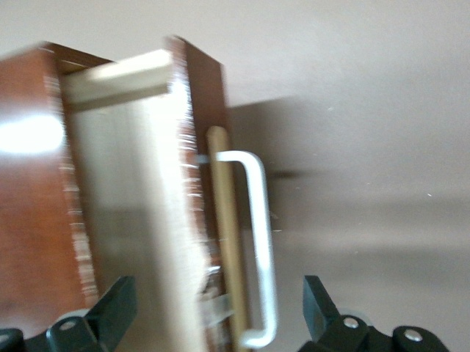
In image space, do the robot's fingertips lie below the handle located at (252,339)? No.
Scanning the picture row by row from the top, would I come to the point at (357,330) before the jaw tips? No.
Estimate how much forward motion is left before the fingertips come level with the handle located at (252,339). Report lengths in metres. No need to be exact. 0.06 m.
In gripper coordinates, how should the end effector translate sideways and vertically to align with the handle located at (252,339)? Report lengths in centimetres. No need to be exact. 2 cm to the right and 8 cm down.
